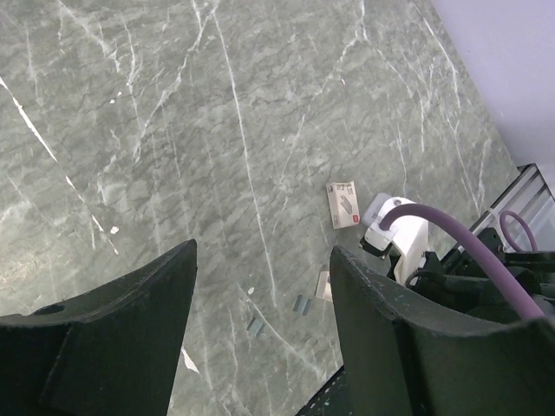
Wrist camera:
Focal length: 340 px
1. Tell which is farther away: the small card at (343, 203) or the point at (464, 320).
The small card at (343, 203)
2. From the camera's point of view, which is nearer: the point at (98, 243) or the point at (390, 22)?
The point at (98, 243)
3. If I'm looking through this camera, how far away is the point at (432, 250) (centimeters)?
Approx. 46.6 centimetres
4. Now find how far the small card at (343, 203) is from the point at (425, 155). Measure in centimeters.
Approx. 18.2 centimetres
5. Could you estimate how far the point at (345, 217) is from the camera (centimeters)?
Approx. 38.9 centimetres
6. Find the depth of the point at (425, 155). Measure in centimeters.
Approx. 48.8 centimetres
7. Is the point at (404, 264) more than 10 centimetres from where the picture was taken?
Yes
8. what is distance between the point at (98, 243) and the point at (345, 217)
Measure in centimeters.
Approx. 25.4 centimetres
